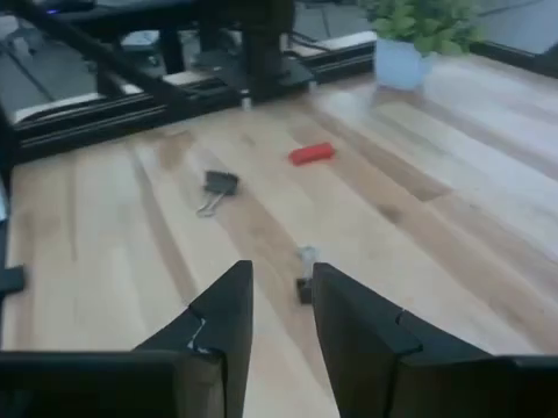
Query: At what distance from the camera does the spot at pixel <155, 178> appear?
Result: 405 millimeters
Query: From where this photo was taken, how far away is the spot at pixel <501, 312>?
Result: 272 millimeters
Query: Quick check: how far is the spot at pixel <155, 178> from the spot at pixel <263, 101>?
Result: 219 millimeters
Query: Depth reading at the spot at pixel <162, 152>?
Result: 448 millimeters
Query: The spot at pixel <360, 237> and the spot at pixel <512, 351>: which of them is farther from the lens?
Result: the spot at pixel <360, 237>
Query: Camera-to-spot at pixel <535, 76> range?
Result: 583 millimeters
